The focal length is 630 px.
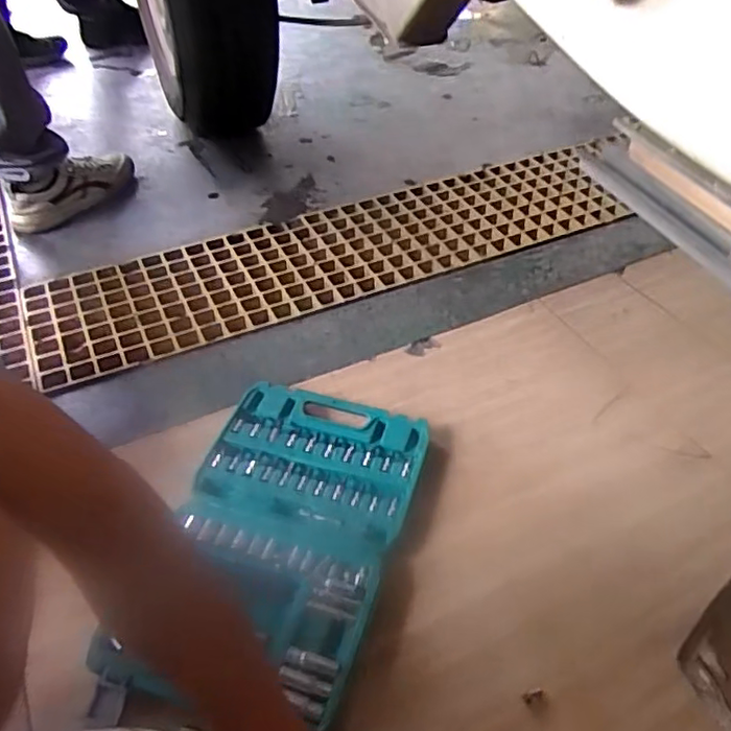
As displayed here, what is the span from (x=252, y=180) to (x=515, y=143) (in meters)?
0.566

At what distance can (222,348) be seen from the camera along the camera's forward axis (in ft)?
3.012

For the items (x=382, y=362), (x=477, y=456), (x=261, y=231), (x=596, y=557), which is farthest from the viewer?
(x=261, y=231)

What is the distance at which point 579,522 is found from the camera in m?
0.710

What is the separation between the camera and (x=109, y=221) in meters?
1.164

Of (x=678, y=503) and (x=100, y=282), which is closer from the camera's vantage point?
(x=678, y=503)

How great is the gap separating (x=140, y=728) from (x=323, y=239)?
786 millimetres

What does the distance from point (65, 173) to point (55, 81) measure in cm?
63.0

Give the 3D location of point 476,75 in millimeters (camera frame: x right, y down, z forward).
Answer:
(275, -717, 1578)

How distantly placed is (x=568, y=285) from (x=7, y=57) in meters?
0.918

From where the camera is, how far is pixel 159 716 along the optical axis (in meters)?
0.555

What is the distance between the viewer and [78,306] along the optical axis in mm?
972

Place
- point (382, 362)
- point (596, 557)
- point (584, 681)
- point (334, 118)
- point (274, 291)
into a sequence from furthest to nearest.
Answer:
point (334, 118), point (274, 291), point (382, 362), point (596, 557), point (584, 681)

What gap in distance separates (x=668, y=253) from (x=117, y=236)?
37.35 inches

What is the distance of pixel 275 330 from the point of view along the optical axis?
944 millimetres

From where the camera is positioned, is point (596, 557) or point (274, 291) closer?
point (596, 557)

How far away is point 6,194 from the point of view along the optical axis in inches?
42.21

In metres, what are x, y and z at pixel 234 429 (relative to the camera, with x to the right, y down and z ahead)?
(-0.160, 0.079, 0.775)

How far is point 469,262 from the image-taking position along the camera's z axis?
1.059m

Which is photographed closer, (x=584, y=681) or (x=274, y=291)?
(x=584, y=681)

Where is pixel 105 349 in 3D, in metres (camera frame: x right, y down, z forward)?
(-0.372, -0.023, 0.916)

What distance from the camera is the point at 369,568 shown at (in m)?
0.636

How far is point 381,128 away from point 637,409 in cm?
87.6
